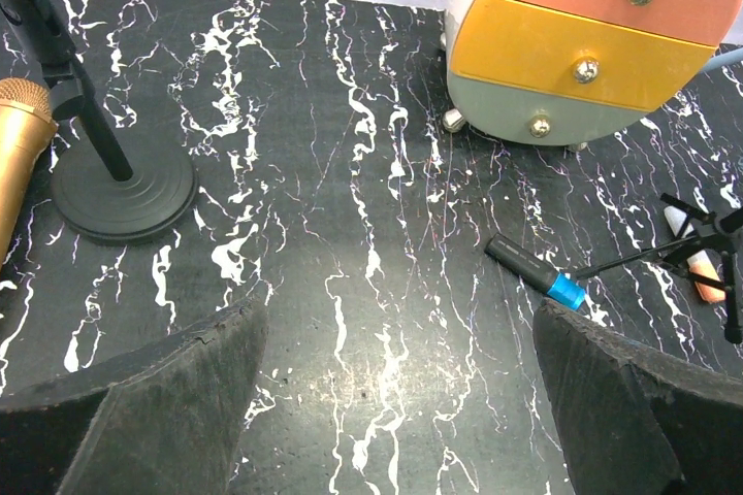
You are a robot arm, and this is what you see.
If the picture loses rows of pixels from its top, does the gold microphone outlast the small blue cylinder at <570, 289>?
no
If you flipped this picture across its horizontal axis, on which side of the small blue cylinder at <570, 289> would the gold microphone be: left or right?
left
Which way should the wrist camera pan, right or left, to push the small blue cylinder at <570, 289> out of the image soonest?
left
Suppose the lens faces north horizontally: is the round-based black mic stand at <123, 174> more to the west or east of the image centre?
west
In pixel coordinates where y counts downward from the top row, which of the small blue cylinder at <570, 289> or the gold microphone has the smaller y value?
the gold microphone
From the camera's perspective, should a hand pushing the gold microphone sideways toward the gripper start on its right or left side?
left
